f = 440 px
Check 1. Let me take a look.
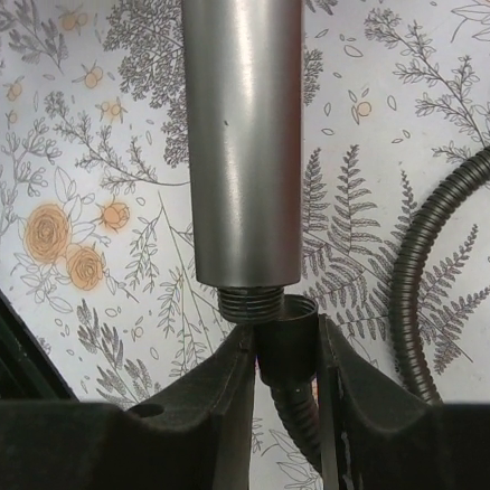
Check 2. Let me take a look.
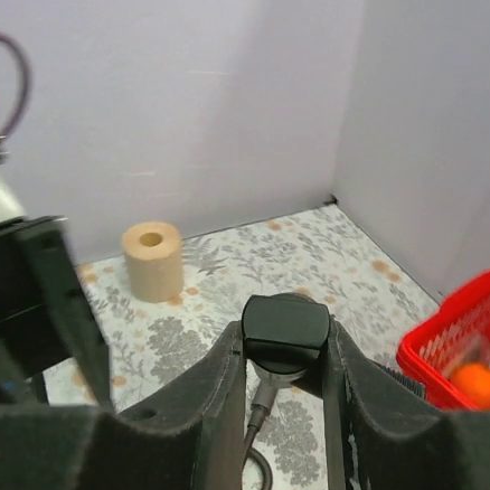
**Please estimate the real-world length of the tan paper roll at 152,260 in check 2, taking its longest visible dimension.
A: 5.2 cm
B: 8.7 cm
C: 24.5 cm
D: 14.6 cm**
D

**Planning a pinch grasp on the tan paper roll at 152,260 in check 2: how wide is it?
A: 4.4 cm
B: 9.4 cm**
B

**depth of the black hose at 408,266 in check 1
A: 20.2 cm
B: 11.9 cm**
A

